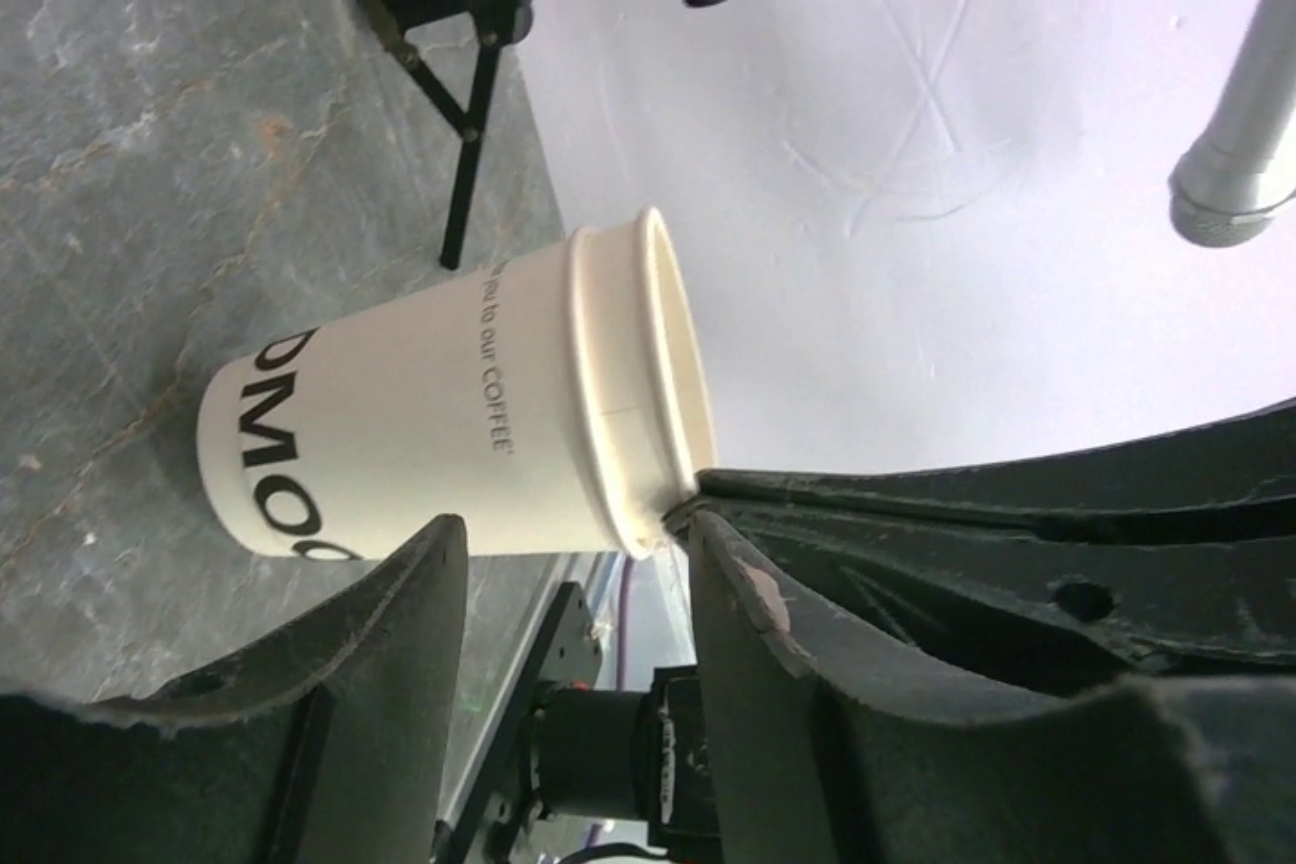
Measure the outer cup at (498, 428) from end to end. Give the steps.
Actual span ≈ 14.4 cm
Edges: (219, 517), (699, 365)
Span in the image = sqrt((699 - 219)^2 + (517 - 365)^2) = 503 px
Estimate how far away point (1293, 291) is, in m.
0.481
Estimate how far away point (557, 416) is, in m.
0.171
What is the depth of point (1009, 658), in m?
0.151
